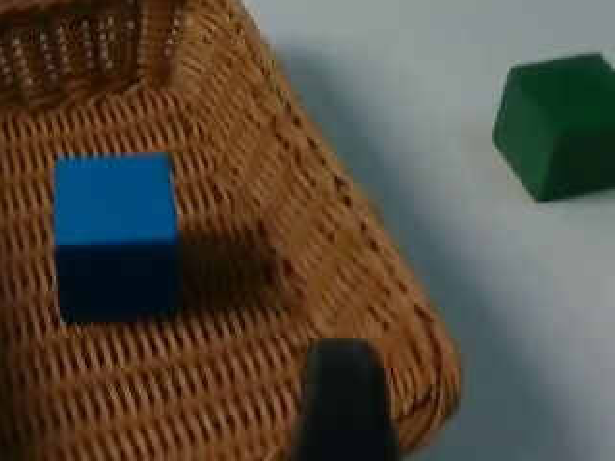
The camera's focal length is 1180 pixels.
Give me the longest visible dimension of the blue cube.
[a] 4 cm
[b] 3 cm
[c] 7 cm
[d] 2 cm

[c]

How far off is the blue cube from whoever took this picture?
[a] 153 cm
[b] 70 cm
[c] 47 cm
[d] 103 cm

[c]

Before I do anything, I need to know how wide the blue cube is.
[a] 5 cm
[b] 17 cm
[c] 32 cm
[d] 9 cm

[a]

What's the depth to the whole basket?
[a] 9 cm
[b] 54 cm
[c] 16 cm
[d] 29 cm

[b]

